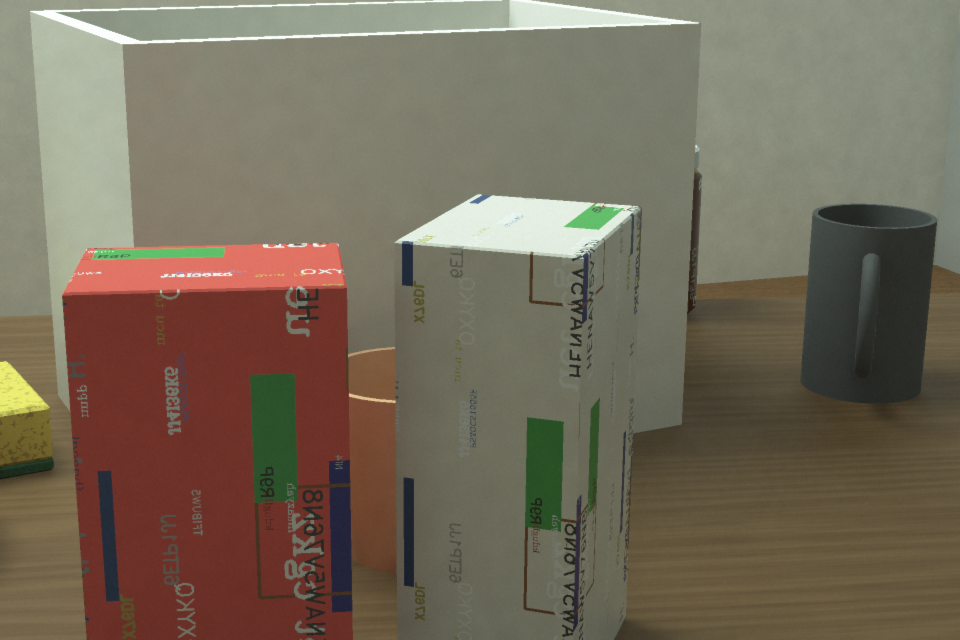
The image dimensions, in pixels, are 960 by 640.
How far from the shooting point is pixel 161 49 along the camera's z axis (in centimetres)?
63.9

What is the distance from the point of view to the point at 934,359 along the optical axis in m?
0.944

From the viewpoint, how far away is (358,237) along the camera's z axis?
70.4 cm

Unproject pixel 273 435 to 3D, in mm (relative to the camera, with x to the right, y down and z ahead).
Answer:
(-69, 38, 492)

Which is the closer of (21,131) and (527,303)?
(527,303)

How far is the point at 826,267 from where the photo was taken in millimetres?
855

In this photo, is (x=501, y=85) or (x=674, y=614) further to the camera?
(x=501, y=85)

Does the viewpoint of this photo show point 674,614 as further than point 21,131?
No

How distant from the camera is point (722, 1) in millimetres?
3661

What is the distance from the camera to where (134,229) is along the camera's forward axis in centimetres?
65.3

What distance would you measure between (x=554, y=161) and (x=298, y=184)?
13.6 centimetres

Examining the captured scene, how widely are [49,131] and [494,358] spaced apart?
1.300 ft

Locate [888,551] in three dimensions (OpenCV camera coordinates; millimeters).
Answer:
(184, 104, 665)

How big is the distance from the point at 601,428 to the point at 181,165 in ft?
0.800

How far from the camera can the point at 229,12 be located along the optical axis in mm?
841

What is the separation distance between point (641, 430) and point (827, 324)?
0.450 feet

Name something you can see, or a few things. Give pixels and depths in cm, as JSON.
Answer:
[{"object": "mug", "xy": [867, 302], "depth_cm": 81.0}]

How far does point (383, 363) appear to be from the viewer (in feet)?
2.219
